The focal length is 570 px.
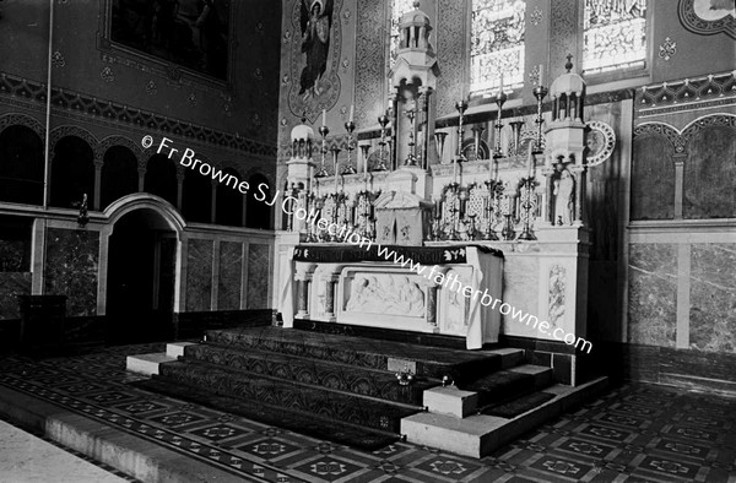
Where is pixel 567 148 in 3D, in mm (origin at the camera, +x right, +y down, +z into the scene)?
(2293, -1065, 6582)

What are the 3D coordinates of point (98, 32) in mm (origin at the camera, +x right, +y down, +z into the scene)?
(-4620, -3589, 9820)

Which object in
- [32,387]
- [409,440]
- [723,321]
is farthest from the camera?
[723,321]

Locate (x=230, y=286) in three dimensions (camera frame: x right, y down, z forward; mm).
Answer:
(-2828, 917, 11727)

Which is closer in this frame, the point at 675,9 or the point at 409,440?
the point at 409,440

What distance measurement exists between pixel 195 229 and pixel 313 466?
7.89 m

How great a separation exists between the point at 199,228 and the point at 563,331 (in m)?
7.35

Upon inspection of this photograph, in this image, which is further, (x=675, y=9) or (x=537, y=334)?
(x=675, y=9)

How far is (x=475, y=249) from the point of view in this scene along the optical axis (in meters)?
6.39

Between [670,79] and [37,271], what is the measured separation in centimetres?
973

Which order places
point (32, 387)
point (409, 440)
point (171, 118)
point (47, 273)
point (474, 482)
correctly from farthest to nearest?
point (171, 118) → point (47, 273) → point (32, 387) → point (409, 440) → point (474, 482)

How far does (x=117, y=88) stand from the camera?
10.1 meters

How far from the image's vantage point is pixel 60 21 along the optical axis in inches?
366

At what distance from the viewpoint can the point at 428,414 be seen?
4906 millimetres

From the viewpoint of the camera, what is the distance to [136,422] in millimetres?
4941

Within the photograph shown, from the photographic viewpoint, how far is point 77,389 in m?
6.15

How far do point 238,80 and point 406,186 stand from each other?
19.6 ft

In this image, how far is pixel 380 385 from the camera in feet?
17.5

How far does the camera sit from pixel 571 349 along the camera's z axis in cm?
637

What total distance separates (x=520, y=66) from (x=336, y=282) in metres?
4.71

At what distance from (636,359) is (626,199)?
2.23 meters

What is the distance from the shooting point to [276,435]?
4707 millimetres
